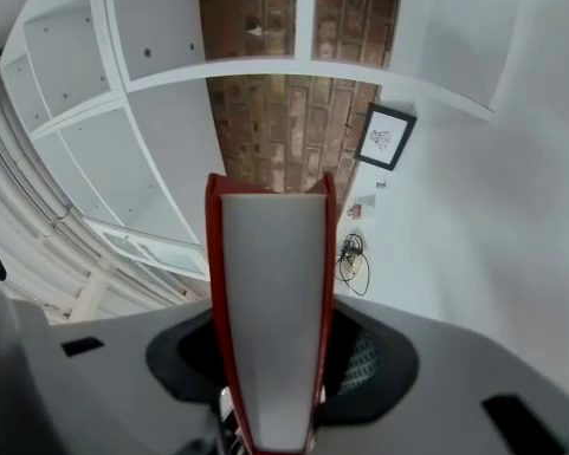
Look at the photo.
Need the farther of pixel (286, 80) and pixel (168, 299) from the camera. pixel (168, 299)
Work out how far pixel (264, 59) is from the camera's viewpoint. approximately 13.6 cm
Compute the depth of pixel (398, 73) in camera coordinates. approximately 12.6 cm
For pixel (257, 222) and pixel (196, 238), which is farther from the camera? pixel (196, 238)
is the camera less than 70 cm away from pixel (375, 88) yes
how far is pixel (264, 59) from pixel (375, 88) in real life approximately 38.0 cm
